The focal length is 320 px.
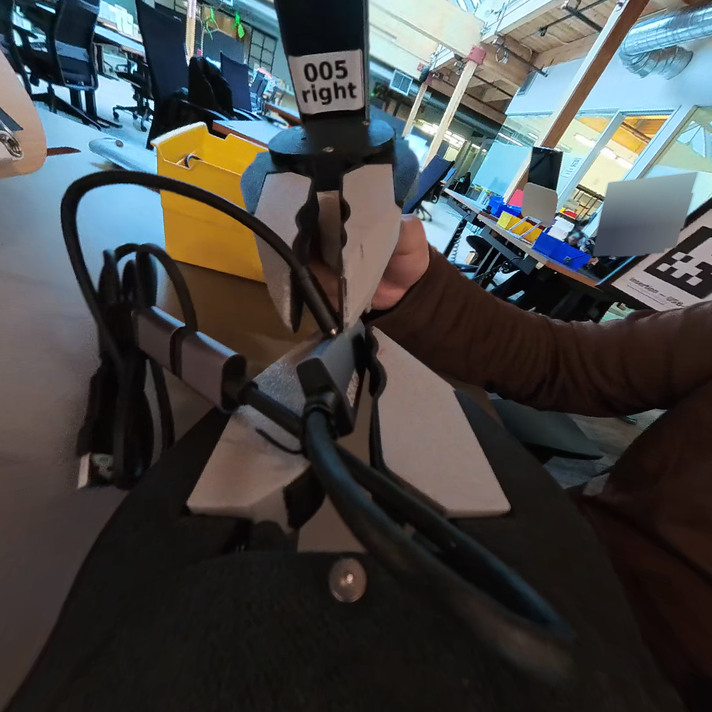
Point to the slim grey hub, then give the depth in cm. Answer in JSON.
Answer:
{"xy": [329, 361], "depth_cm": 9.1}

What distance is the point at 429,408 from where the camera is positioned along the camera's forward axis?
0.288 ft

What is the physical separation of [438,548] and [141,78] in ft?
16.261

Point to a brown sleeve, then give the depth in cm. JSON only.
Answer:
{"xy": [545, 348], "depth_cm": 35.7}

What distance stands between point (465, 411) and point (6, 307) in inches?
11.33

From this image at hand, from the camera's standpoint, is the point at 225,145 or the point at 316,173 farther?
the point at 225,145

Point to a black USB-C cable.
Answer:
(178, 185)

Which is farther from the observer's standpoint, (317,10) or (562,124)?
(562,124)

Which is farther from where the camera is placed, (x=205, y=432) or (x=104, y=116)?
(x=104, y=116)

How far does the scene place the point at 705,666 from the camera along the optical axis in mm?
244

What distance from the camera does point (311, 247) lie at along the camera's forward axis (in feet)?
0.637

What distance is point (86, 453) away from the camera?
0.459ft

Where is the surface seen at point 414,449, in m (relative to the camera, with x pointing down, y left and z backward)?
(0.023, -0.014, -0.076)

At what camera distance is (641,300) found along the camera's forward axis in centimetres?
84.0

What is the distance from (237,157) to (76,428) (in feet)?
1.353

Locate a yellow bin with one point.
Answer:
(202, 210)

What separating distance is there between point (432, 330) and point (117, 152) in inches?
20.88

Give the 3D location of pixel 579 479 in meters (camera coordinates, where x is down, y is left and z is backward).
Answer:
(0.614, -1.118, -1.590)

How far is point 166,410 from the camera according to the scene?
0.587ft

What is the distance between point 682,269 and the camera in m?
0.801

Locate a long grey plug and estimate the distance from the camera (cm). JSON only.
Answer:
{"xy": [194, 348], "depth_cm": 8.6}

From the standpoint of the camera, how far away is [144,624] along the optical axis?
0.044 m
